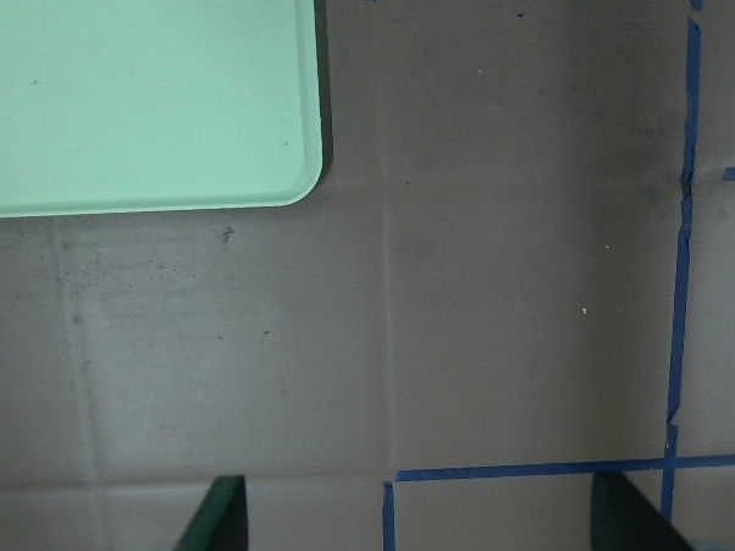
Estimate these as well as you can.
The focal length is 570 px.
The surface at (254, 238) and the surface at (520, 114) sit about 8.8 inches from each other.
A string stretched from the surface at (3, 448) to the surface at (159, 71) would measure 13.2 inches.
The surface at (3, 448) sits 18.6 inches from the camera.
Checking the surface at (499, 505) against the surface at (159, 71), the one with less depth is the surface at (159, 71).
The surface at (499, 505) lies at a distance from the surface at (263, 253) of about 11.6 inches.
